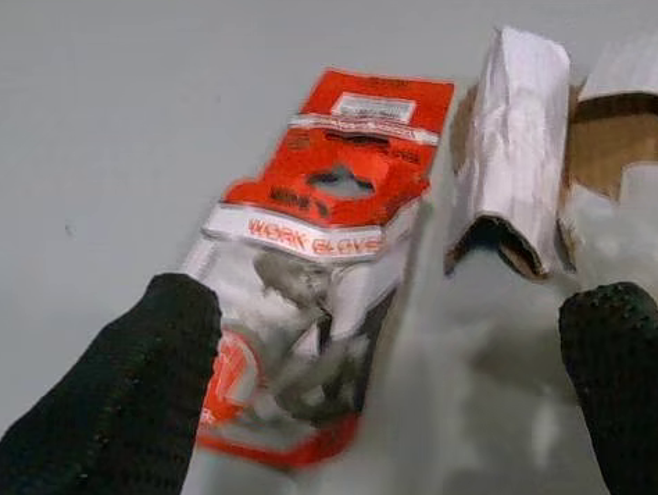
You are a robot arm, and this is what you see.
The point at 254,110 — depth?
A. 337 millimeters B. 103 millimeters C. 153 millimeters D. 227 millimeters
D
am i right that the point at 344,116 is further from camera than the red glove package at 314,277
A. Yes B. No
A
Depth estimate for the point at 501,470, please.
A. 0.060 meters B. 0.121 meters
B
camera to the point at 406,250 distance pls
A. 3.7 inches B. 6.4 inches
B
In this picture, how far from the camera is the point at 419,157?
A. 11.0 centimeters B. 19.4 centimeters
B
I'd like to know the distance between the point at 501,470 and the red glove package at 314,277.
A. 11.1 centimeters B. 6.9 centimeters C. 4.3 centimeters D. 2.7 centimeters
B
